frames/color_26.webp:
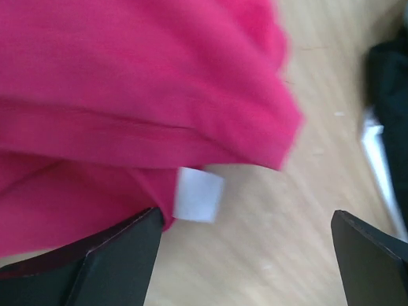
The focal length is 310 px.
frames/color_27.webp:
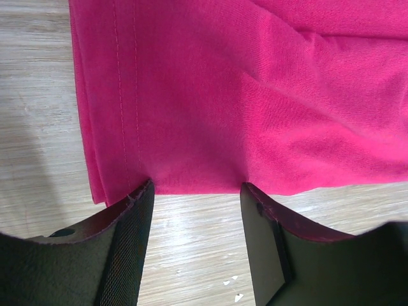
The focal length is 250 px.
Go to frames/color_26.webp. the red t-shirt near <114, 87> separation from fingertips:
8 centimeters
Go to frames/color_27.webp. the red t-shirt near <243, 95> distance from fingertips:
6 centimeters
